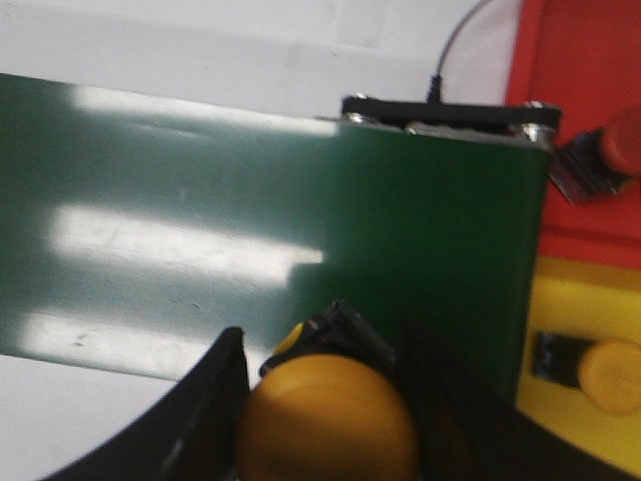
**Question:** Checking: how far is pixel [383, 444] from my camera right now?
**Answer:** I'd say 9.3 cm.

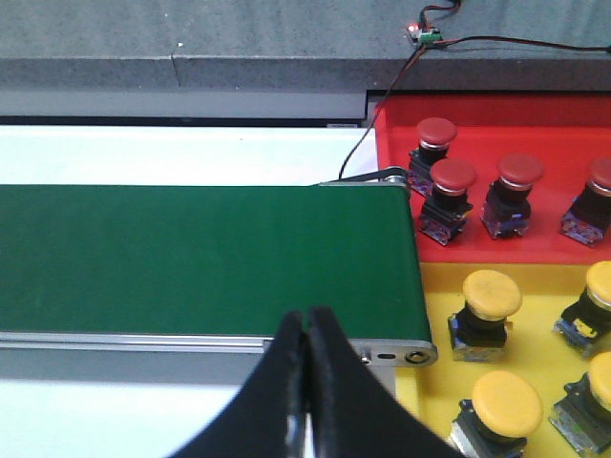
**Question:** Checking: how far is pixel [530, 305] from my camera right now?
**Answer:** I'd say 39.7 cm.

